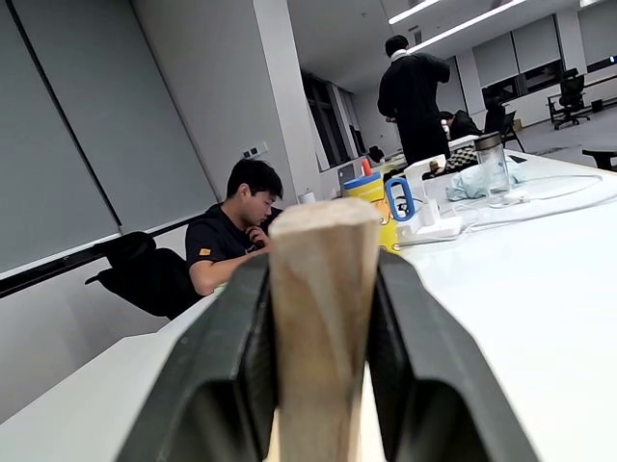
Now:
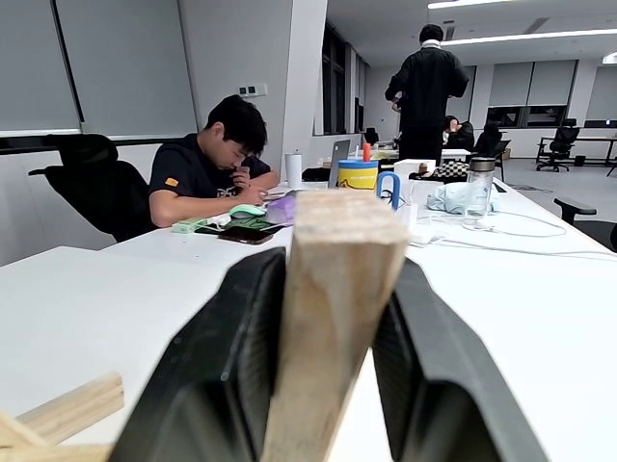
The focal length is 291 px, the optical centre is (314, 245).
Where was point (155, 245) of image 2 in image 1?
hidden
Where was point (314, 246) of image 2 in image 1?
moved
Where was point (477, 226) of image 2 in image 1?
[506, 202]
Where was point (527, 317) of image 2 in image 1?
[586, 276]
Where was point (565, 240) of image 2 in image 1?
[603, 186]
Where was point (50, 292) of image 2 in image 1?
[120, 380]
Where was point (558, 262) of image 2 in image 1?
[603, 210]
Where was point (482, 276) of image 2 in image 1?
[525, 249]
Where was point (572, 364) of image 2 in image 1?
out of view
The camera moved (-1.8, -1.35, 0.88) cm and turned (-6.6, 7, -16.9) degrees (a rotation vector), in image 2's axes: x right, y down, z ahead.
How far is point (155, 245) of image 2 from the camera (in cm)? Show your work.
In image 1: hidden, so can't triangulate
Estimated depth ≈ 70.0 cm
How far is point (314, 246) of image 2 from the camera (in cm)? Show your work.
In image 1: it moved, so can't triangulate
Estimated depth ≈ 6.2 cm
